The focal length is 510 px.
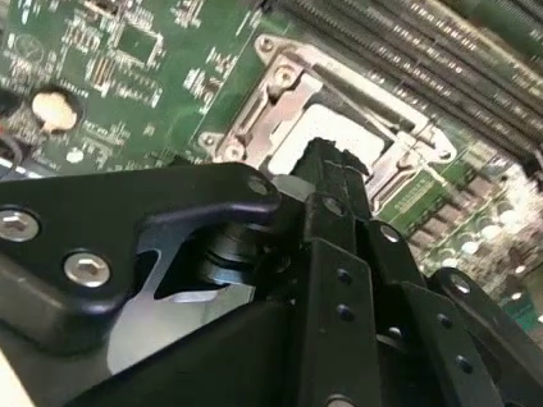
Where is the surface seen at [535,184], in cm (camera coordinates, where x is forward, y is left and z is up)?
(21.6, -11.6, 0.8)

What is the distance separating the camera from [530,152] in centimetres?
21.7

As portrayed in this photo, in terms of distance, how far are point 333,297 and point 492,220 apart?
19.0 centimetres

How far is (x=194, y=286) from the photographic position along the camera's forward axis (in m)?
0.10

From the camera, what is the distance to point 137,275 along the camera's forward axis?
9.4 centimetres

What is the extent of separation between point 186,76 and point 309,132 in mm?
58

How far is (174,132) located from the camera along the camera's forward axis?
239 mm

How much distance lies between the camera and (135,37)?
21.1 cm

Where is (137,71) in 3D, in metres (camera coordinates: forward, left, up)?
(0.221, 0.057, 0.057)

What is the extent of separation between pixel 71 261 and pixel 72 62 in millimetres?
175

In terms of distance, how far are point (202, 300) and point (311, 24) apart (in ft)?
0.42

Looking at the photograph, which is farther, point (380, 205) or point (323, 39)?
point (380, 205)

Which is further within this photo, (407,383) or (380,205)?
(380,205)

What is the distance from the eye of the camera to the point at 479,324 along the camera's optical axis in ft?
0.34

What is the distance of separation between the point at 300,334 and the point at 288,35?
0.501ft

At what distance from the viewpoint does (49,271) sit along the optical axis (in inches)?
2.68

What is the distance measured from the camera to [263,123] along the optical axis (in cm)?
22.1

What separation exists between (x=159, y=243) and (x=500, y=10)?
16.0cm

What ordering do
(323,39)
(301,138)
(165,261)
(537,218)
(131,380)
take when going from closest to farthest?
(131,380), (165,261), (323,39), (301,138), (537,218)

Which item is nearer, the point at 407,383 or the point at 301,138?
the point at 407,383

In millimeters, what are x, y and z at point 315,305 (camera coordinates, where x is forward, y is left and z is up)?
(80, -7, -16)

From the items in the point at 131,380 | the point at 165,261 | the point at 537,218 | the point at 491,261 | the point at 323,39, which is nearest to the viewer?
the point at 131,380

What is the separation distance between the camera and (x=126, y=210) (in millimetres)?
85
